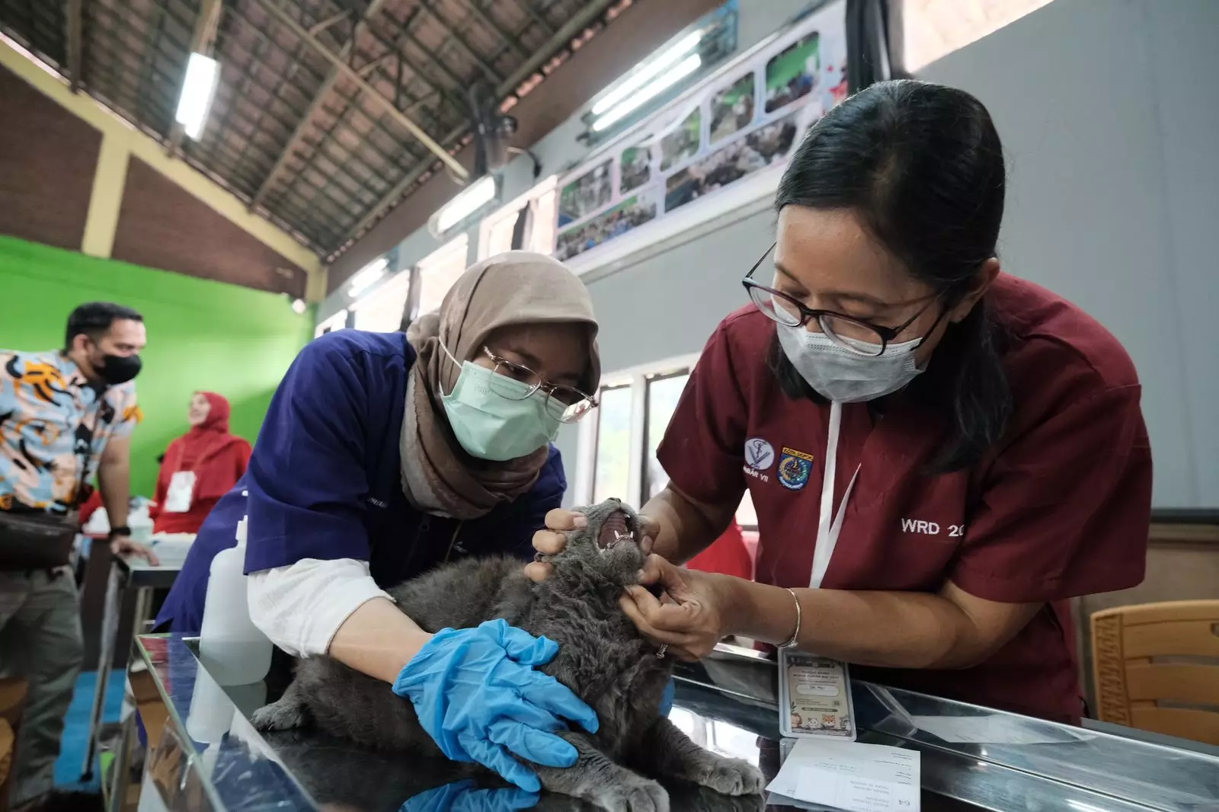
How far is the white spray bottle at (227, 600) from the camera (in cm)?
122.9
